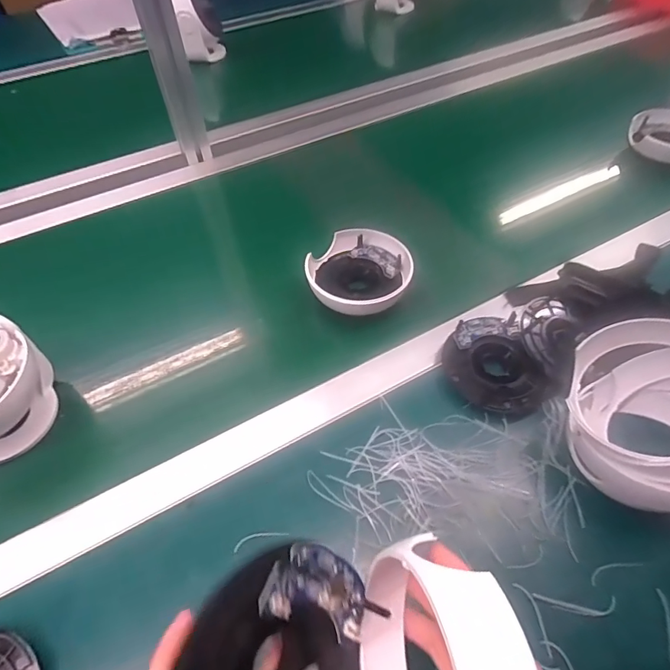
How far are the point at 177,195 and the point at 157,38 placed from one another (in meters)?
0.259

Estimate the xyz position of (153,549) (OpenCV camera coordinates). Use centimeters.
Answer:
(-14.7, 17.3, 36.4)

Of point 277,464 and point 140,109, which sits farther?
point 140,109

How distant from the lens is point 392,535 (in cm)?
36.3

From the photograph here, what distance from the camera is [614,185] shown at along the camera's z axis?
0.743m

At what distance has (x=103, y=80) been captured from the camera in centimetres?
97.9

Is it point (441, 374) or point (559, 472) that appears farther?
point (441, 374)

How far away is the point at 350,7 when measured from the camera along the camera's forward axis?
1146mm

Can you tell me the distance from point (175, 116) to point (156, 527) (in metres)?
0.548

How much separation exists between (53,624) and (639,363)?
1.685 feet

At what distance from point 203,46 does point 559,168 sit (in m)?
0.804

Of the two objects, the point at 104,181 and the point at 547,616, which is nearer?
the point at 547,616

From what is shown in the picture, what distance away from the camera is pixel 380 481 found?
1.274 ft

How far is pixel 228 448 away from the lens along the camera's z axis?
43.8 centimetres

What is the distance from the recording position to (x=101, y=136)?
102.9 centimetres

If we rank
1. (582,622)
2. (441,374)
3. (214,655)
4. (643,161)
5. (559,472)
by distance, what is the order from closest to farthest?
(214,655)
(582,622)
(559,472)
(441,374)
(643,161)

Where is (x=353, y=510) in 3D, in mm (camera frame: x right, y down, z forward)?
(15, 145, 374)

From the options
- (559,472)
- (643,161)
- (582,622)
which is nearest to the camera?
(582,622)

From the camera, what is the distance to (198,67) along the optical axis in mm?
919

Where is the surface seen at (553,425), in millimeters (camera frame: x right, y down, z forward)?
(202, 84, 415)

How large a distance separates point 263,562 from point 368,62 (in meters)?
1.320

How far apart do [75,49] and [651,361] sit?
1173 millimetres

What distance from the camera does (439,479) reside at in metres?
0.388
